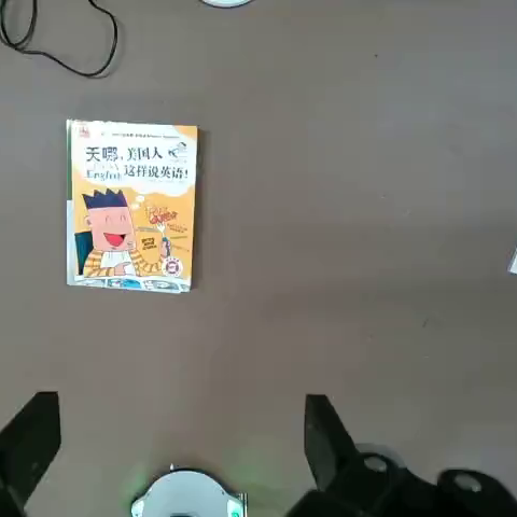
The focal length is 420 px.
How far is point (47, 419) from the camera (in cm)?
13.1
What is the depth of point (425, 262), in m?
0.628
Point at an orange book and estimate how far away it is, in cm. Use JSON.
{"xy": [131, 206], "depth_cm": 59.7}
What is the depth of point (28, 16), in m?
0.574
